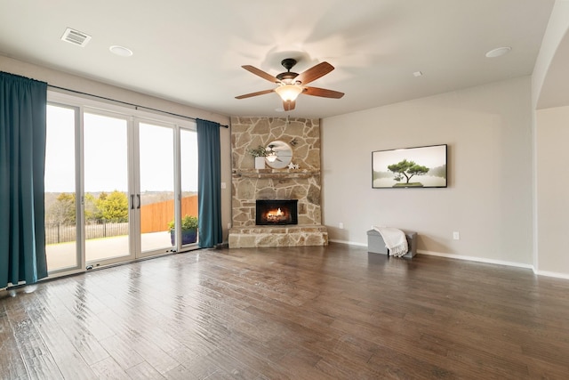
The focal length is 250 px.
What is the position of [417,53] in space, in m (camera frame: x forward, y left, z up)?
(3.05, -1.62, 1.66)

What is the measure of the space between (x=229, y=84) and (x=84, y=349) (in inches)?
140

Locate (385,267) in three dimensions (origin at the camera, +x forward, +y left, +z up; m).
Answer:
(3.85, -1.55, -1.19)

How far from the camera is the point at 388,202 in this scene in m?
5.01

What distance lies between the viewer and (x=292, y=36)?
2666mm

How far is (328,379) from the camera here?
1581 mm

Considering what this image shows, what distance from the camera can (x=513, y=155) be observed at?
3.83 meters

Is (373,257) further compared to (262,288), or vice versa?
(373,257)

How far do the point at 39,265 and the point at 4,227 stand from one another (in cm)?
63

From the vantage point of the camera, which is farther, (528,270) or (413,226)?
(413,226)

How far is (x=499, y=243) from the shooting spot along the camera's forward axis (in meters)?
3.93

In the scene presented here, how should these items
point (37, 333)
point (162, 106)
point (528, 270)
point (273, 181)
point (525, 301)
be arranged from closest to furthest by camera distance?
point (37, 333)
point (525, 301)
point (528, 270)
point (162, 106)
point (273, 181)

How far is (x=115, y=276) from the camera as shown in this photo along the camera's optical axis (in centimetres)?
355

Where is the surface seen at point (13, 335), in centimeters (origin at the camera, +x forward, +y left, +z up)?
(209, 226, -122)

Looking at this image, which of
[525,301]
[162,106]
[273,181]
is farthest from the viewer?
[273,181]

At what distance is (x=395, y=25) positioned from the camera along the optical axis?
251 cm

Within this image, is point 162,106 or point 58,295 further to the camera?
point 162,106

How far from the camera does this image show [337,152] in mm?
5715

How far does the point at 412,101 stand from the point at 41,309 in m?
6.06

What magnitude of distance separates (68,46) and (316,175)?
4.60 meters

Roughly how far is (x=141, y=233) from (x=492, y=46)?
5689 mm

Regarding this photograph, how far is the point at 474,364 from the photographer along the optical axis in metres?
1.70

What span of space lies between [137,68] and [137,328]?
3.18m
